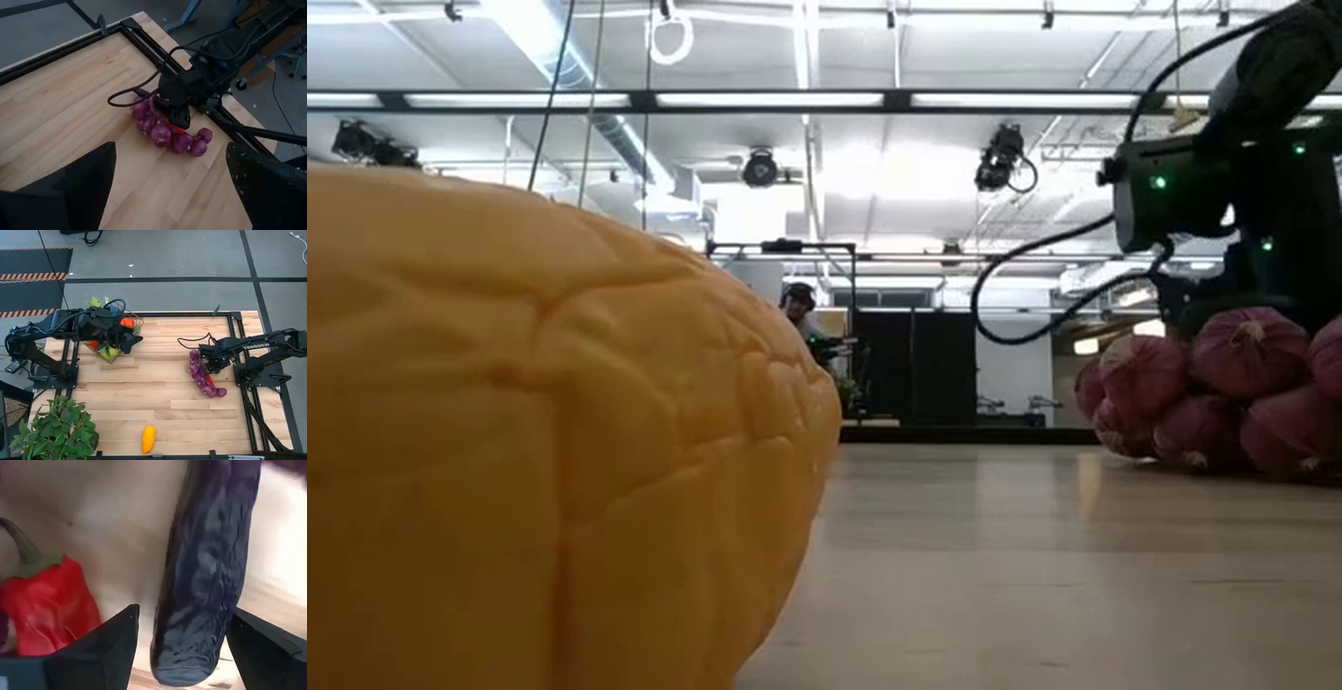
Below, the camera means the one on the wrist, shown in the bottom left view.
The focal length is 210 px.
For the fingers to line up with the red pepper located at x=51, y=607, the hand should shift 5.9 centimetres to the left.
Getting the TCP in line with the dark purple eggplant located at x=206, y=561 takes 0.6 centimetres to the right and 3.2 centimetres up.
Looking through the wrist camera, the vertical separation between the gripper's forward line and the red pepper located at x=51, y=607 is 1.3 centimetres up.
